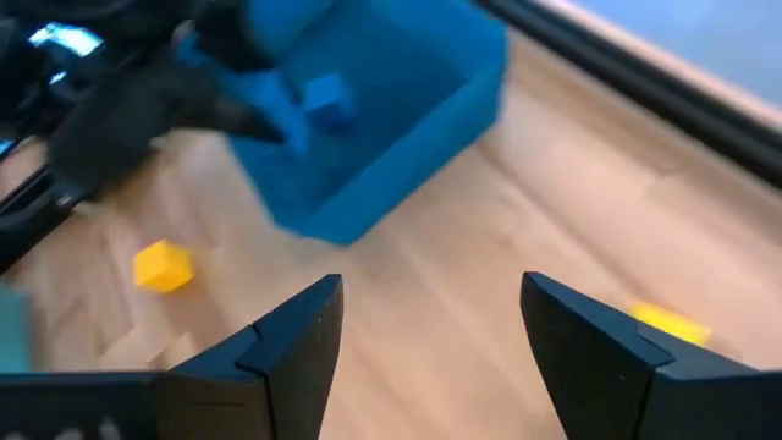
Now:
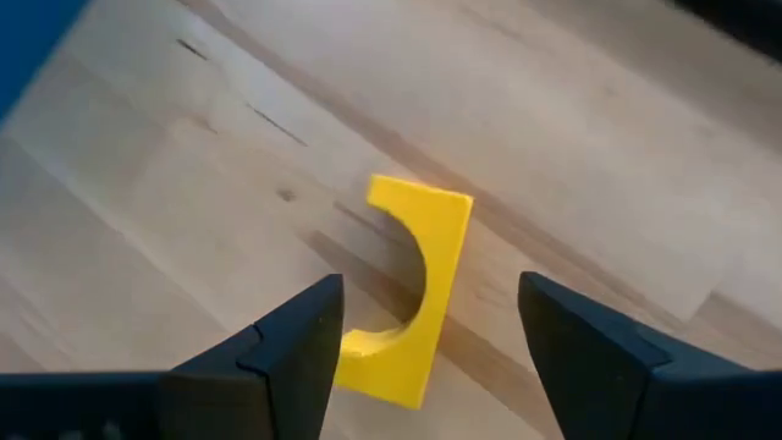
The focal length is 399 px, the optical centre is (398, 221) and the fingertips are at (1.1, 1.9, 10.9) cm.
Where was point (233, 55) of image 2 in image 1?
[533, 211]
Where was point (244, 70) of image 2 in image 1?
[539, 221]
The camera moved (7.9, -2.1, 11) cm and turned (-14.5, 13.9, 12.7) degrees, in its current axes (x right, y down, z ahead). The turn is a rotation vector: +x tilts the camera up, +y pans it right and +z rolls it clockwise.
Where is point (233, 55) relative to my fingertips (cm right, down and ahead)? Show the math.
Match in image 1: (533, 211)
Lens distortion: small
With the camera's turn undone = (533, 211) rotated by (14.5, -13.9, -12.7) degrees = (419, 91)
Disparity in x = 419 - 233 = 186 px
Pixels from centre = 419 - 398 = 21 px
Depth = (focal length * move right - pixels from centre * move ahead) / disparity = (399 * 7.9 - 21 * 11) / 186 = (3152.1 - 231) / 186 = 2921.1 / 186 = 15.7 cm
Right of the camera = (x - centre x) * depth / focal length = (233 - 398) * 15.7 / 399 = -6.5 cm
Down from the camera = (y - centre y) * depth / focal length = (55 - 221) * 15.7 / 399 = -6.5 cm
Offset = (right, down, depth) - fingertips = (-6.5, -6.5, 15.7) - (1.1, 1.9, 10.9) = (-7.6, -8.4, 4.8) cm
Between the fingers? no
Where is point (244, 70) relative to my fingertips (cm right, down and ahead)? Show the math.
Match in image 1: (539, 221)
Lens distortion: small
With the camera's turn undone = (539, 221) rotated by (14.5, -13.9, -12.7) degrees = (426, 100)
Disparity in x = 426 - 244 = 182 px
Pixels from centre = 426 - 398 = 28 px
Depth = (focal length * move right - pixels from centre * move ahead) / disparity = (399 * 7.9 - 28 * 11) / 182 = (3152.1 - 308) / 182 = 2844.1 / 182 = 15.6 cm
Right of the camera = (x - centre x) * depth / focal length = (244 - 398) * 15.6 / 399 = -6.0 cm
Down from the camera = (y - centre y) * depth / focal length = (70 - 221) * 15.6 / 399 = -5.9 cm
Offset = (right, down, depth) - fingertips = (-6.0, -5.9, 15.6) - (1.1, 1.9, 10.9) = (-7.1, -7.8, 4.7) cm
Between the fingers? no
